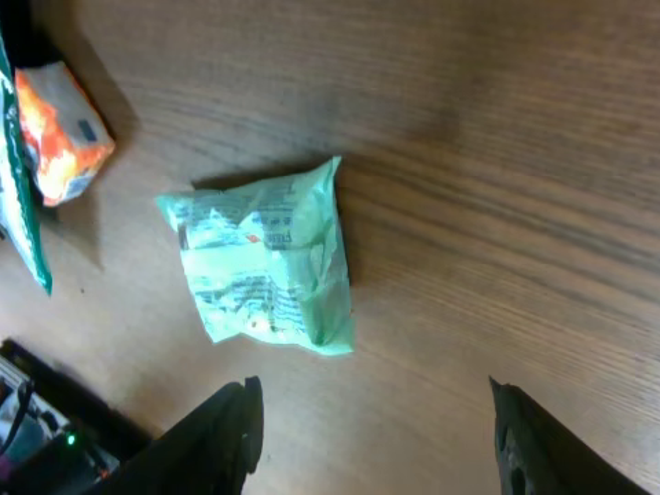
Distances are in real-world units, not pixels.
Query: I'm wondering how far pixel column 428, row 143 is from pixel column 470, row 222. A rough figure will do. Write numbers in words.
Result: three centimetres
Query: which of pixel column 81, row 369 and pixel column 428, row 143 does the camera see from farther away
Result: pixel column 81, row 369
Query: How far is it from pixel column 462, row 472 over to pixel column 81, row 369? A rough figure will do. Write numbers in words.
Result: forty-one centimetres
